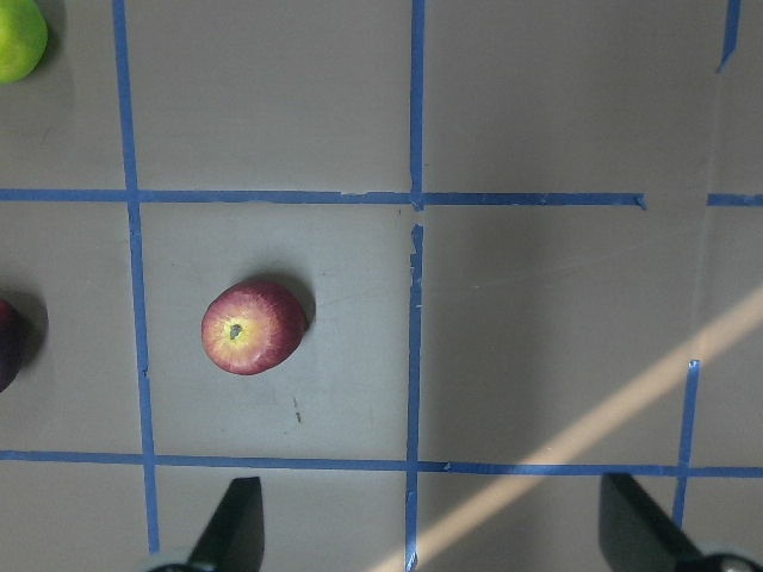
Q: fingertips to the red apple under 20 centimeters? Reply YES or NO.
A: NO.
